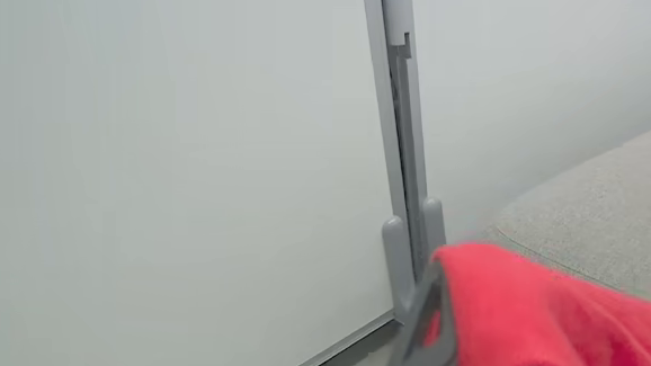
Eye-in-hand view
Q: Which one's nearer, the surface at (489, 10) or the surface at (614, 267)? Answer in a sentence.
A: Of the two, the surface at (489, 10) and the surface at (614, 267), the one nearest the camera is the surface at (614, 267).
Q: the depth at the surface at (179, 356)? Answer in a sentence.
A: Along the camera's viewing axis, the surface at (179, 356) is 72.2cm out.
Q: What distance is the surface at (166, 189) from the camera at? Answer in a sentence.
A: The estimated depth of the surface at (166, 189) from the camera is 66.4cm.
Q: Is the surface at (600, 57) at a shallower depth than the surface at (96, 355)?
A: No.
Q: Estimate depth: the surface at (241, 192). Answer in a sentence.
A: The range from the camera to the surface at (241, 192) is 71.0cm.
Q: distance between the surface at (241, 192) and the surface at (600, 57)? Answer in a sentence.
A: The Euclidean distance from the surface at (241, 192) to the surface at (600, 57) measures 73.2cm.
